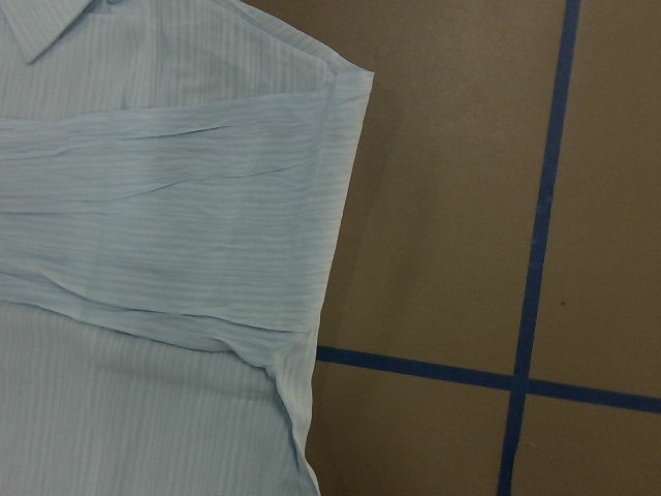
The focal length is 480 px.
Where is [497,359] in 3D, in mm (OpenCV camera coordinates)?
(108, 74, 313)

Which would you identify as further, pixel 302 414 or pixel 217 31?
pixel 217 31

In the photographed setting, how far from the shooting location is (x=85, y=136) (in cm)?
32.3

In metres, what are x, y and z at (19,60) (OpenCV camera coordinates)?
(-0.216, -0.128, 0.328)

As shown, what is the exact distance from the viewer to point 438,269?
1.041 feet

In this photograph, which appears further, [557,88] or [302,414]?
[557,88]

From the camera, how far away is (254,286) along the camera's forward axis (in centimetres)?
31.1

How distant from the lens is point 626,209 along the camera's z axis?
12.58 inches

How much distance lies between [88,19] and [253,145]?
0.146 m

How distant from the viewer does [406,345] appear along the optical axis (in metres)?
0.314

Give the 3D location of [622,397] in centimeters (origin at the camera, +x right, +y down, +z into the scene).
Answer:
(19.0, 9.9, 31.1)

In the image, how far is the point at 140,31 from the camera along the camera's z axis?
1.069 ft

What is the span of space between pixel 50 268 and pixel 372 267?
0.698 ft

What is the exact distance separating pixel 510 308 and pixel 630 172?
0.405ft

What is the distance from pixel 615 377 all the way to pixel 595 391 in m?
0.016

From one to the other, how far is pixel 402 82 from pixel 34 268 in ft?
0.903

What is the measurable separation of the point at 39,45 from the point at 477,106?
30.3 cm

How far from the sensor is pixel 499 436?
31.0cm

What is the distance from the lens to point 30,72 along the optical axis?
0.327 m

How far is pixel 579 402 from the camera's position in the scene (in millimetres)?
311
